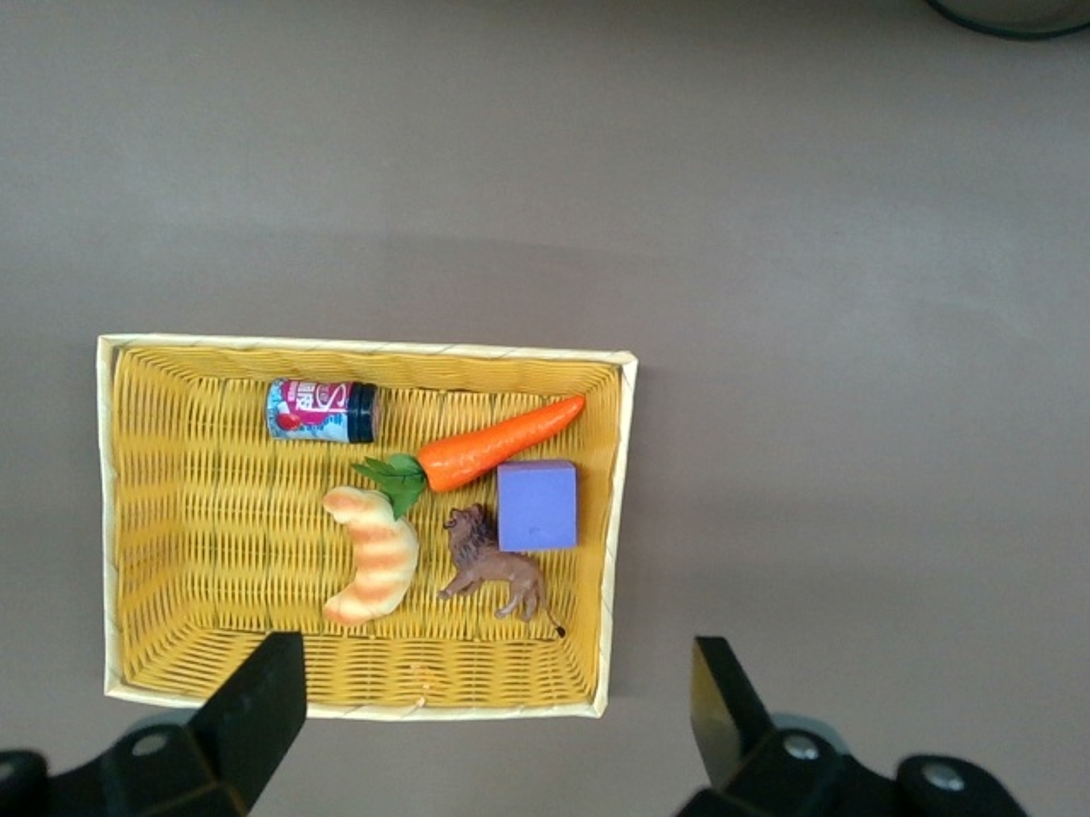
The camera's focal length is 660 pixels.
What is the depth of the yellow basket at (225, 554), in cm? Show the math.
Physical span ≈ 38.4 cm
Edge pixels: (104, 520), (615, 539)
Span in pixels = √((615 - 104)² + (539 - 520)²) = 511 px
Depth = focal length · physical span / span in pixels = 660 · 38.4 / 511 = 49.6 cm
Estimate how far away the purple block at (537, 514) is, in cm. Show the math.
Physical span ≈ 6.7 cm
Edge pixels: (537, 462), (537, 548)
Span in pixels = 548 - 462 = 86 px
Depth = focal length · physical span / span in pixels = 660 · 6.7 / 86 = 51.4 cm
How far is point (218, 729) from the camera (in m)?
0.112
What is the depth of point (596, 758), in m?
0.593
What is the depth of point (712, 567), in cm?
58.1
